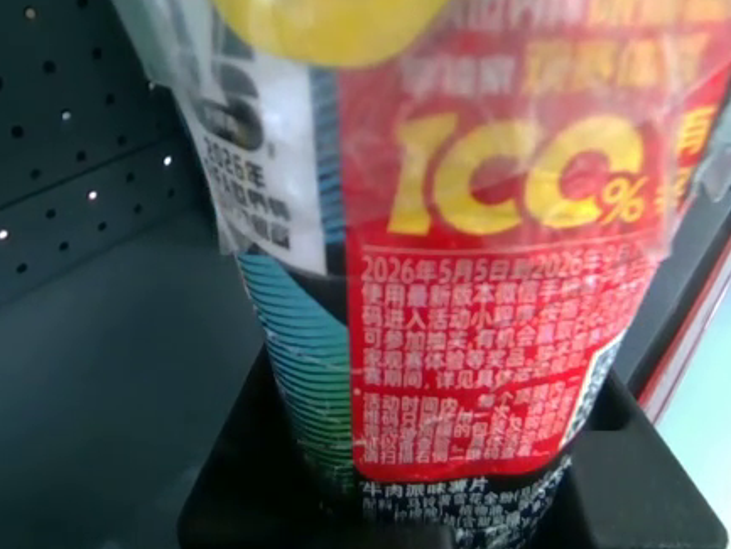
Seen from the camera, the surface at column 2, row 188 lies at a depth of 28.0 cm.
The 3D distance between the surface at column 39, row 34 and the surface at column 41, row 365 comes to 16.1 cm.
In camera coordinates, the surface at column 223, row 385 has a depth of 29.0 cm.
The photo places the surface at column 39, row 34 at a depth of 25.9 cm.
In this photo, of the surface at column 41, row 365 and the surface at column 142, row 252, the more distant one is the surface at column 142, row 252.
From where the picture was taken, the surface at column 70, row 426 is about 26.6 cm away.
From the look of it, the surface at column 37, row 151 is 28.5 cm from the camera.
